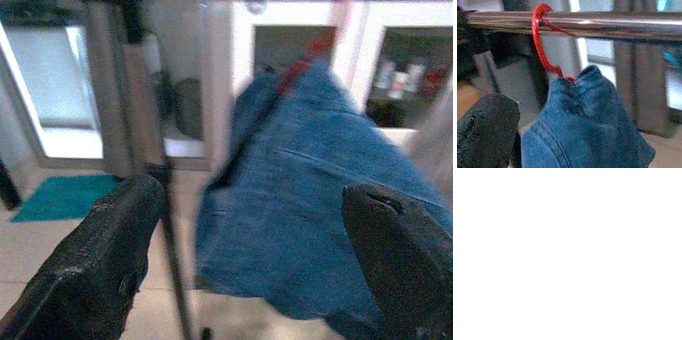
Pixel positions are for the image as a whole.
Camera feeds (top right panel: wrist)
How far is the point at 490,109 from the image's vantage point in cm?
8.7

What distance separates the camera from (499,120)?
0.284 feet

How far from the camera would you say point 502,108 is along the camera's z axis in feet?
0.306

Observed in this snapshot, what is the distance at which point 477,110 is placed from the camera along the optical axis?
0.086 meters

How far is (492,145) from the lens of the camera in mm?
79
